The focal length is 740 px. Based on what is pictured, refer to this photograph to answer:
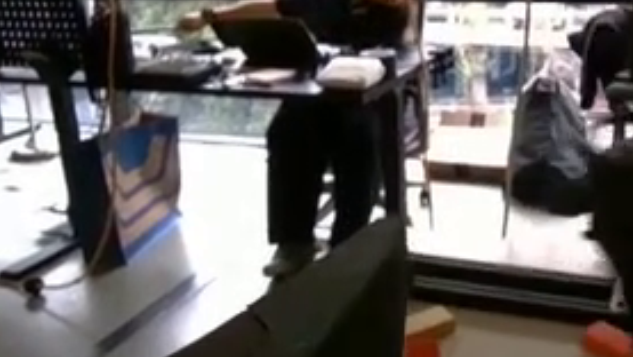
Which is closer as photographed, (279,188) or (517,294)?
(517,294)

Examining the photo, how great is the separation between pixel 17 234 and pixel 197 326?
1.26m

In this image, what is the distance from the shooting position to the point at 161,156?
3310 mm

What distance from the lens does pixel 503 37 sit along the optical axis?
10.708ft

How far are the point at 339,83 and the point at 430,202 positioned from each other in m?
1.26

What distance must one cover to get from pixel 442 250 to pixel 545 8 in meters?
2.61

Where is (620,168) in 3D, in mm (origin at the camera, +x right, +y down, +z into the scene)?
(165, -5, 381)

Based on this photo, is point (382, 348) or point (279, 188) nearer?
point (382, 348)

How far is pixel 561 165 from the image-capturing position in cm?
305.0

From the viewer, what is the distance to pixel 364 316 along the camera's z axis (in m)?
0.08

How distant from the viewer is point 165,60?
8.271 feet

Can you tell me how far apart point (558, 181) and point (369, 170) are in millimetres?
1029

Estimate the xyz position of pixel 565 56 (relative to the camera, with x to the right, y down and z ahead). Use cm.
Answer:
(112.2, -55.1, 318.4)

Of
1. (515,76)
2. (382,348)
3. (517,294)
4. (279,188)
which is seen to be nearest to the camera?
(382,348)

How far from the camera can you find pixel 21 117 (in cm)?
454.5

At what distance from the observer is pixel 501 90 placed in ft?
10.98

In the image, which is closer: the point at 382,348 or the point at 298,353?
the point at 298,353

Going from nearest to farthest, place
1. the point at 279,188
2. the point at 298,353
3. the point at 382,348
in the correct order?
the point at 298,353
the point at 382,348
the point at 279,188

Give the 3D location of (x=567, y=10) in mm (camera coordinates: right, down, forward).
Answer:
(1113, -747, 3118)

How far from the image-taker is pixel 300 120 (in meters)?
2.38

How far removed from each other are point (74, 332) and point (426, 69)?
1440mm

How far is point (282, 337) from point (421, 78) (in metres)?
2.54

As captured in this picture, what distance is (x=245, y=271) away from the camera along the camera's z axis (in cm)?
294.9
